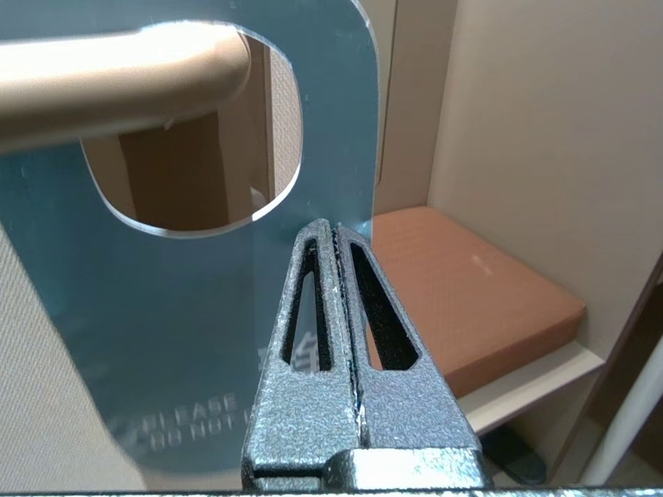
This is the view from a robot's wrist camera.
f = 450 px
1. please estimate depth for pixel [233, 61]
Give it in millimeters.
Approximately 93 millimeters.
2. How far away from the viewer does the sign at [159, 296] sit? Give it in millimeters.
Estimated at 116 millimeters.
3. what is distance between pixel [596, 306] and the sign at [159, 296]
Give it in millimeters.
I get 850 millimeters.
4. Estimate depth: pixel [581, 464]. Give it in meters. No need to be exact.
I'd estimate 1.07 meters.
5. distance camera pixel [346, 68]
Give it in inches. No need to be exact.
Approximately 4 inches.
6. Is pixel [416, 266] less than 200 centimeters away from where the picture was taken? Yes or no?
Yes.
